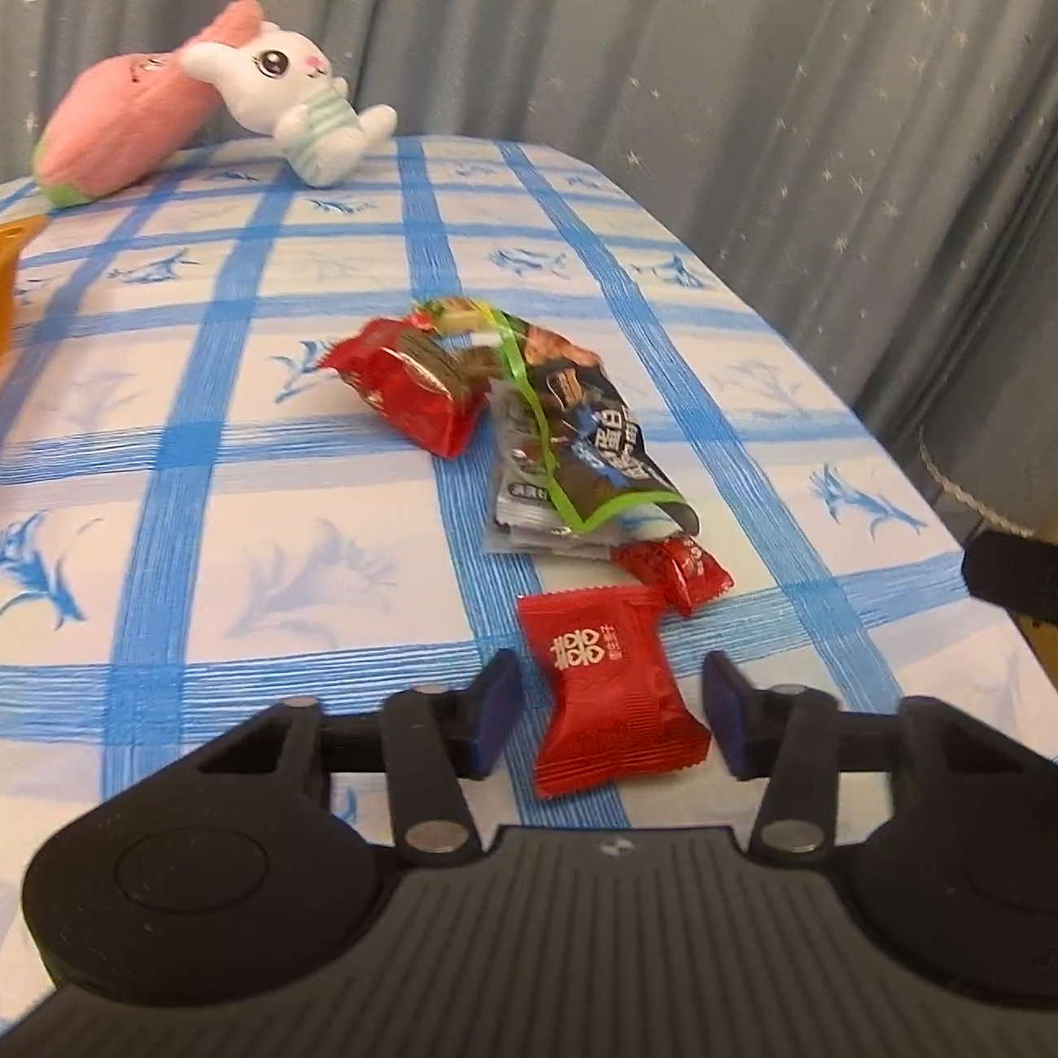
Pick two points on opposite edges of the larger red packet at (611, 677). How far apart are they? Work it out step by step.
Physical size: about 5.0 cm
Edges: (601, 588), (624, 776)
Size in pixels = sqrt((624 - 601)^2 + (776 - 588)^2) = 189 px
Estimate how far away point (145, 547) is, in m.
0.16
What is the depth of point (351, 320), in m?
0.28
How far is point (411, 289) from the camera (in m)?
0.31
